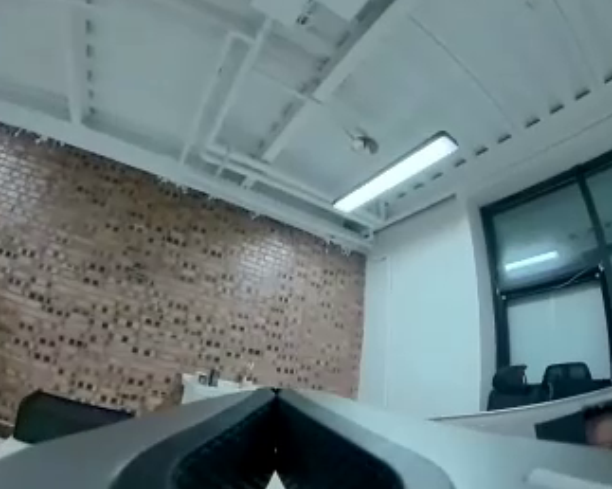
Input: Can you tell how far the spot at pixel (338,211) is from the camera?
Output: ~285.7 cm
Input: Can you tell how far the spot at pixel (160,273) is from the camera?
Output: ~205.2 cm
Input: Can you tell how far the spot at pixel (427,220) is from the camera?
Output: ~273.9 cm
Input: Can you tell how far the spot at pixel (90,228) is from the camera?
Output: ~183.5 cm
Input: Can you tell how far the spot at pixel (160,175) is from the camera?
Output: ~226.9 cm
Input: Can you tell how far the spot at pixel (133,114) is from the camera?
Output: ~212.0 cm
